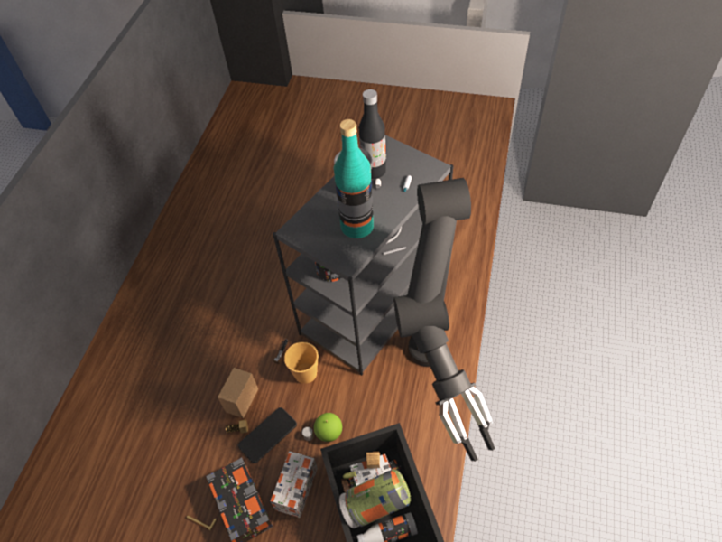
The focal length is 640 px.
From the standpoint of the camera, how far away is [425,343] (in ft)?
3.95

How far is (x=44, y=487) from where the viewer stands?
1616mm

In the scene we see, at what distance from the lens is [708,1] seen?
210.8 centimetres

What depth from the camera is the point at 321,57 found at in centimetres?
243.5

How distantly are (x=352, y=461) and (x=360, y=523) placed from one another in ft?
0.72

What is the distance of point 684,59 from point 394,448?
68.80 inches

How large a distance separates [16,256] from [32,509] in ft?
2.06

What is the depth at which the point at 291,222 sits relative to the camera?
1.48 metres

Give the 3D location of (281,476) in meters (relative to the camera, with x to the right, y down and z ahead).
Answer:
(-0.191, 0.490, 1.526)

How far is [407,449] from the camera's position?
4.922 ft

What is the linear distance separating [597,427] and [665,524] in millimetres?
379

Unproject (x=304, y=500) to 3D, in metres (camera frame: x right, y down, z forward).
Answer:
(-0.136, 0.554, 1.543)

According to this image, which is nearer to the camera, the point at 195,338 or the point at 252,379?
the point at 252,379

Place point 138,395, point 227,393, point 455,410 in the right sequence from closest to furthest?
point 455,410
point 227,393
point 138,395

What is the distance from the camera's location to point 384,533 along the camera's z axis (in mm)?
1459

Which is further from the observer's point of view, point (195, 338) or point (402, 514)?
point (195, 338)

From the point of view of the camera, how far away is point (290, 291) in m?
1.65

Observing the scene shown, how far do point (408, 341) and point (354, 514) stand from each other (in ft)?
1.79

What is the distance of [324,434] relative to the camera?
1.60 metres

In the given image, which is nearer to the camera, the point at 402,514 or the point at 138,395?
the point at 402,514

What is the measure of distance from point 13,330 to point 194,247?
0.63m

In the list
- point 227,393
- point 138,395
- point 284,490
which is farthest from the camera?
point 138,395

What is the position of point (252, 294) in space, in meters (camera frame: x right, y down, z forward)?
(-0.328, 0.069, 1.929)
